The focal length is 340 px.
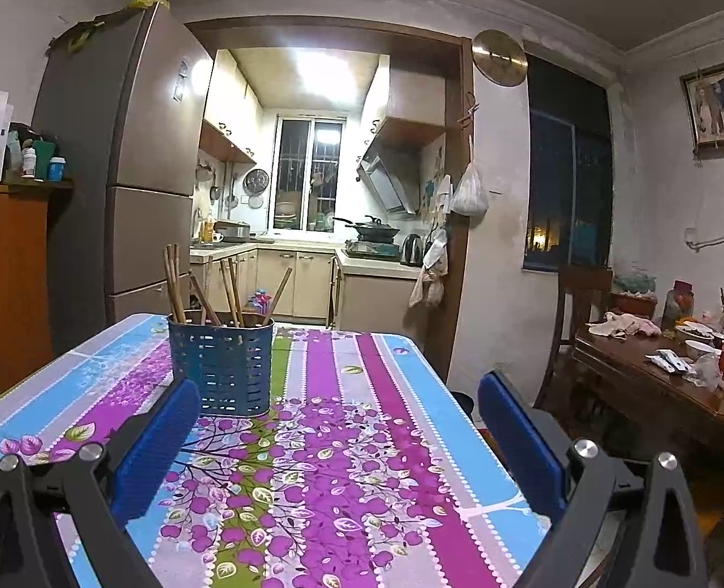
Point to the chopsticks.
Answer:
(229,293)

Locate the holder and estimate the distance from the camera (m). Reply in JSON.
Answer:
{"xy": [222, 367], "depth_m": 0.432}

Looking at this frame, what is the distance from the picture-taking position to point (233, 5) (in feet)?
4.107

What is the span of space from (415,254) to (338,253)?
803 mm

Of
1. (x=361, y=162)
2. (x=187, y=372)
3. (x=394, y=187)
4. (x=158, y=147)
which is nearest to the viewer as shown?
(x=187, y=372)

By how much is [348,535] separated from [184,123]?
1475 millimetres

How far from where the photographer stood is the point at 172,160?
1125mm

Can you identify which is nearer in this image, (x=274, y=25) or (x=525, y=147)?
(x=274, y=25)

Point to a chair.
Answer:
(582, 317)

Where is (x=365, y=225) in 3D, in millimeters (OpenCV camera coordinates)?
(30, -521, 2584)

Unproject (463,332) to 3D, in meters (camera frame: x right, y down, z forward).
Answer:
(0.531, 0.200, 1.724)

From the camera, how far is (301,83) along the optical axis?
2705 millimetres

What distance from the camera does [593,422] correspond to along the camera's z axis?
1.642 metres

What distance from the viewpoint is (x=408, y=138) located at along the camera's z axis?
84.76 inches

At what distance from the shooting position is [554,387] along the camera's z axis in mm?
1757

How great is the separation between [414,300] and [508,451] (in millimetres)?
1751

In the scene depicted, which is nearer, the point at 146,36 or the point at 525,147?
the point at 146,36

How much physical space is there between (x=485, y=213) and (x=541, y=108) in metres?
0.841

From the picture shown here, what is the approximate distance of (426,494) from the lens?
0.341 m

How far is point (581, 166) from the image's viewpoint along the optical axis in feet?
5.740

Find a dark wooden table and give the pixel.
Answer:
[682,389]
